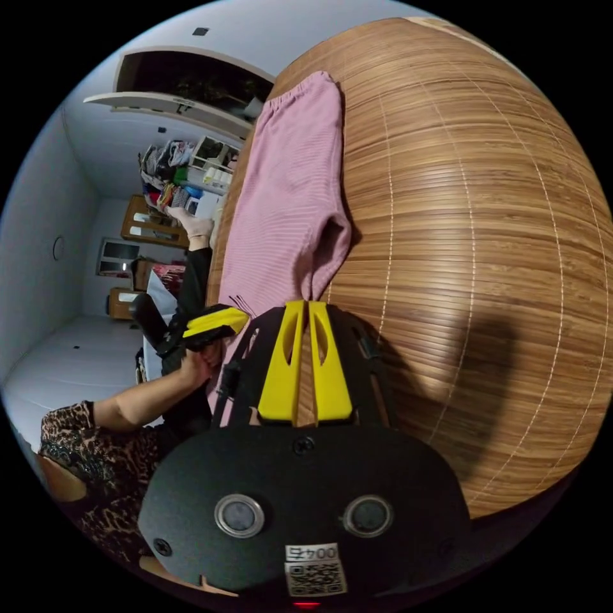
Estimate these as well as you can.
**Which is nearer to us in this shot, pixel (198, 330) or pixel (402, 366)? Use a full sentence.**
Looking at pixel (198, 330) and pixel (402, 366), what sits nearer the lens is pixel (402, 366).

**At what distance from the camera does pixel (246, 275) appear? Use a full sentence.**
The depth at pixel (246, 275) is 30.9 centimeters.

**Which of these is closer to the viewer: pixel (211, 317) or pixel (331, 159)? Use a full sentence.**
Weighing pixel (211, 317) against pixel (331, 159) for camera distance, the nearer is pixel (331, 159).

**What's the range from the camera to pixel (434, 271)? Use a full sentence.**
The depth at pixel (434, 271) is 11.9 centimeters.

